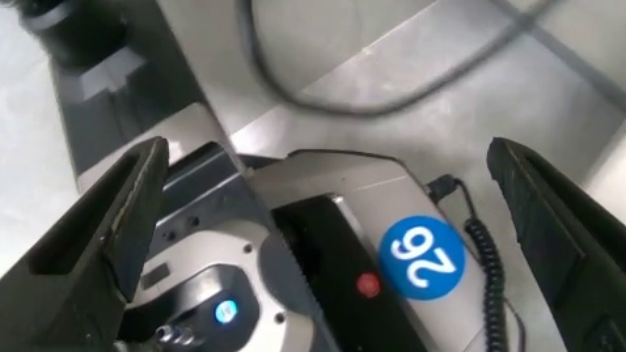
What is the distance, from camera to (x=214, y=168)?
0.536m

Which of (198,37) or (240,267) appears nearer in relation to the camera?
(240,267)

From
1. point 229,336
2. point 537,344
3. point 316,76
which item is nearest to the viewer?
point 229,336

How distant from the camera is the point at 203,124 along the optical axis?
55.2cm

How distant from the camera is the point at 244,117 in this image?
3.052 ft

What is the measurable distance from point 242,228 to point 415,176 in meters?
0.389

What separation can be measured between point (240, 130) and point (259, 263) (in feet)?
1.672

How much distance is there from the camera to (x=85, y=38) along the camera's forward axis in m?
0.555

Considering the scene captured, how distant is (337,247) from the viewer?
27.95 inches

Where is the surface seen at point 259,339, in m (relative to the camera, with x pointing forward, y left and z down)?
(0.469, 0.058, 0.176)

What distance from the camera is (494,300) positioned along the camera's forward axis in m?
0.664

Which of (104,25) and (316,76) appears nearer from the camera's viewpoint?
(104,25)

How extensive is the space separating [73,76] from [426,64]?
645mm

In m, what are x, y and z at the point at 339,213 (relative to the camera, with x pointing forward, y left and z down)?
(0.734, -0.045, 0.063)

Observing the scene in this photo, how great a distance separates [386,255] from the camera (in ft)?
2.313

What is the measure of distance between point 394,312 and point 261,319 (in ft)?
0.884

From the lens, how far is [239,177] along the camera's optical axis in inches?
21.26

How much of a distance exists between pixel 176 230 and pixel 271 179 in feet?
0.946

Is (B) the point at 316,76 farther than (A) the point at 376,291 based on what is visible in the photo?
Yes

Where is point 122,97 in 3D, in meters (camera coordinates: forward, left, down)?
(0.583, 0.264, -0.109)

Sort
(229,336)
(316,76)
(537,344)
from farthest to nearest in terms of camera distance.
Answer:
1. (316,76)
2. (537,344)
3. (229,336)

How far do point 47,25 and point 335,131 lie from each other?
1.750ft

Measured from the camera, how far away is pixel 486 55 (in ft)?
2.769
